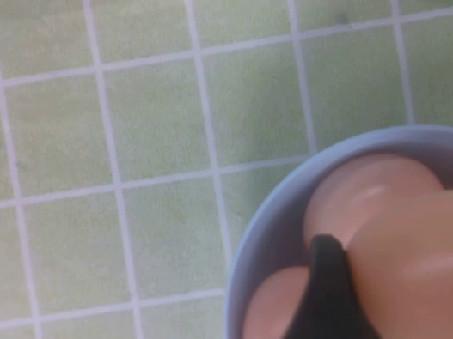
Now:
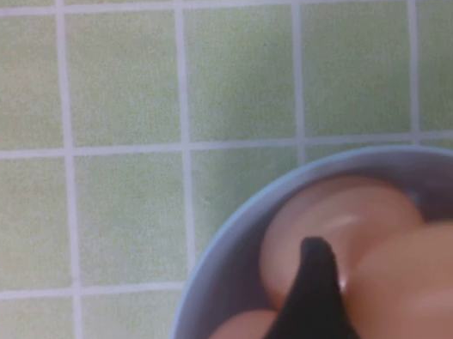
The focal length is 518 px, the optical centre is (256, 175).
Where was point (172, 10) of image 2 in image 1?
[192, 58]
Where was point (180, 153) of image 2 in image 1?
[211, 177]
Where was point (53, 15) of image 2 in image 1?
[93, 73]
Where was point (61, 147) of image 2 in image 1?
[111, 183]
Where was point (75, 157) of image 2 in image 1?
[123, 190]
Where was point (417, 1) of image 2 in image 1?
[402, 24]
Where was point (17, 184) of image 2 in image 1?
[77, 218]
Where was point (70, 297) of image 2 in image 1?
[131, 310]
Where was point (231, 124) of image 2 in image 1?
[252, 148]
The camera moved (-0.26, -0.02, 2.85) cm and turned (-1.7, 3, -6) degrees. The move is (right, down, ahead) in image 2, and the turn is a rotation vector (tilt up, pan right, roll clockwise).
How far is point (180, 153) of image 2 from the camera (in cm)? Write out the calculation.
Same point in image 1: (211, 177)
Lens distortion: small
With the camera's turn undone = (211, 177) rotated by (1.7, -3, 6) degrees = (184, 155)
Disparity in x = 184 - 180 = 4 px, too small to triangulate
Depth ≈ 18.6 cm
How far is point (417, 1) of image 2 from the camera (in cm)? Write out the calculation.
Same point in image 1: (402, 24)
Lens distortion: small
With the camera's turn undone = (402, 24) rotated by (1.7, -3, 6) degrees = (390, 24)
Disparity in x = 390 - 417 = -27 px
Pixels from centre = 390 - 256 = 134 px
Depth = (focal length * move right - pixels from centre * move ahead) / disparity = (518 * (-0.26) - 134 * 2.85) / (-27) = (-134.68 - 381.9) / (-27) = -516.58 / (-27) = 19.1 cm
